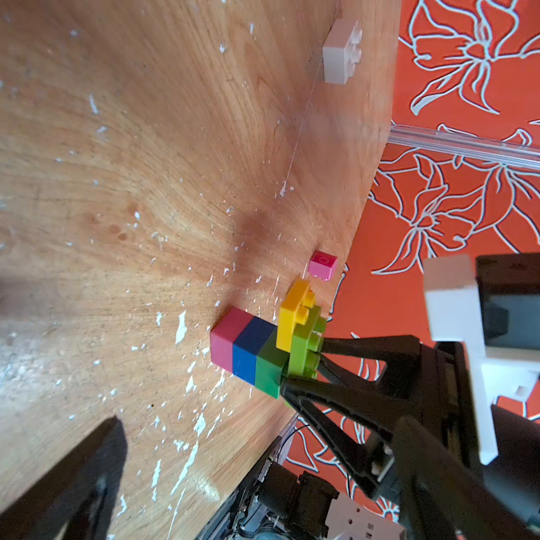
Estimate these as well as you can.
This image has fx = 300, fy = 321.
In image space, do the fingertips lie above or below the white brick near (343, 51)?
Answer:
below
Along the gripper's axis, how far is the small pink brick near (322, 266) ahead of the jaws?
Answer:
about 0.304 meters
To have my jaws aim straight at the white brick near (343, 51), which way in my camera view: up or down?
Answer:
up
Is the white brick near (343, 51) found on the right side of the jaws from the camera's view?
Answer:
yes
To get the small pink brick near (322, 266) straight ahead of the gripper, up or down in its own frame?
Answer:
down
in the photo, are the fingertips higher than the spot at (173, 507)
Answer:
yes
